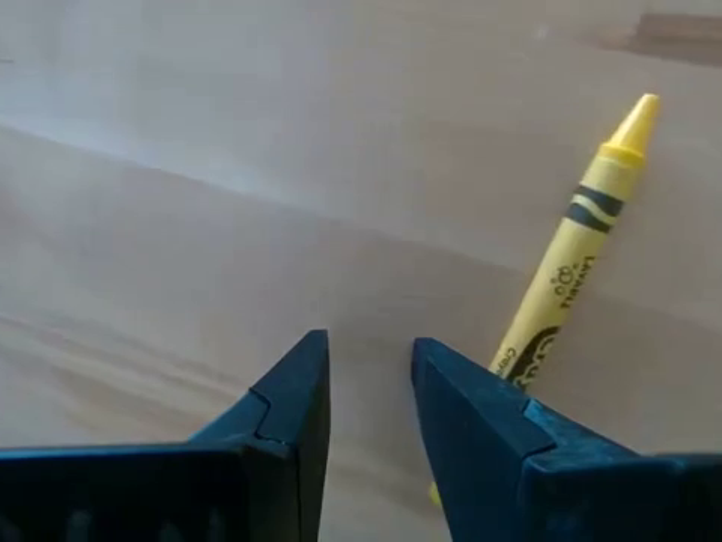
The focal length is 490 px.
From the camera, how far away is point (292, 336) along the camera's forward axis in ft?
0.38

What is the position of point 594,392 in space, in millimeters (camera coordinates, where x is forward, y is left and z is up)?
(102, -48, -25)

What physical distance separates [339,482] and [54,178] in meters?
0.11

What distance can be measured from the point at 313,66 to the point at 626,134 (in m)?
0.06

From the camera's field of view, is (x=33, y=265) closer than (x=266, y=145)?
No

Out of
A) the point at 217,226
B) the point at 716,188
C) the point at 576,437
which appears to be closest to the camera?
the point at 576,437

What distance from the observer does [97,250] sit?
12.3 centimetres

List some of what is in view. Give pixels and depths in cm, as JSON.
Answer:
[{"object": "lone yellow crayon", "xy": [572, 247], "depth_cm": 9.2}]

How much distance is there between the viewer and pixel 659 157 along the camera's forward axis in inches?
3.56

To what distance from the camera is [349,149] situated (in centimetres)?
10.2

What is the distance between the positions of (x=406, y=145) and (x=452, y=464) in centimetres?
6.1

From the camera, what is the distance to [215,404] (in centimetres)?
12.4

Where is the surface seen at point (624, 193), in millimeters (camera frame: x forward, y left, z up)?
(90, -47, 14)

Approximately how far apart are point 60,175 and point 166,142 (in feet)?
0.11

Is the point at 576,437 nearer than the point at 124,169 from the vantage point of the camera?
Yes

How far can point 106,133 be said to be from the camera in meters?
0.12

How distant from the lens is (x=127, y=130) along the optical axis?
0.371 ft

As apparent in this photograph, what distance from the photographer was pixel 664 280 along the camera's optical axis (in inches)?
3.73
